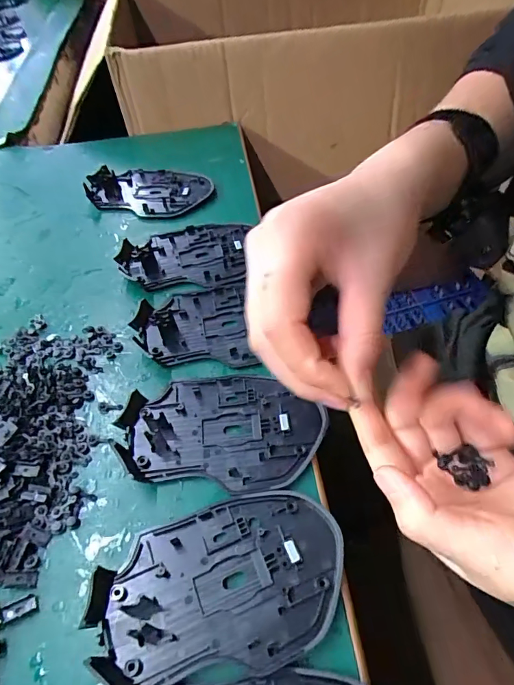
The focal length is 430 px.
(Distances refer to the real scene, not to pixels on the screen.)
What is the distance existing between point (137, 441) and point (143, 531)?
0.05 m

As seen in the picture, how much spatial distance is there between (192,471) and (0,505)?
9.8 centimetres

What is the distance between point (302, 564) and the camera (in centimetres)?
19.6

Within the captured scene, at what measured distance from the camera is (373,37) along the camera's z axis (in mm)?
447

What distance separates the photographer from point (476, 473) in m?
0.22

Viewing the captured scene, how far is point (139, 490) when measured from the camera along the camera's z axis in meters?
0.23

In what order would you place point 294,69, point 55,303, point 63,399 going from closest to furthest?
point 63,399, point 55,303, point 294,69

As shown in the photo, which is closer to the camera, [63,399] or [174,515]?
[174,515]

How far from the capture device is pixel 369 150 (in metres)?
0.54

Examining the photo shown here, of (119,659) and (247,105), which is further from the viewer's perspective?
(247,105)

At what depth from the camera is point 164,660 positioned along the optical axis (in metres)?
0.17

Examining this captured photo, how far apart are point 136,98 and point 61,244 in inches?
9.62

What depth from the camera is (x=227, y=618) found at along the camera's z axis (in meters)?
0.18

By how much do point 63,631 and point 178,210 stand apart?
324mm

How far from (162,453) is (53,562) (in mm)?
73

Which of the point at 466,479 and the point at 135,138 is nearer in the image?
the point at 466,479

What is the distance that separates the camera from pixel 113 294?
0.33 m

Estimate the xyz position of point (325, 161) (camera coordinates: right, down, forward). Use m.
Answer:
(0.084, -0.218, 0.530)

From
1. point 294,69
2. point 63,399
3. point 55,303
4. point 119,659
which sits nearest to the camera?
point 119,659

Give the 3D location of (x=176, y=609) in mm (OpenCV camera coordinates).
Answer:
(-36, 121, 188)

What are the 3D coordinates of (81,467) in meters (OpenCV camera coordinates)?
(-0.099, 0.071, 0.239)

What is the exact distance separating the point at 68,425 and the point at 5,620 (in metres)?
0.10

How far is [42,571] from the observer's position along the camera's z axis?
205 mm
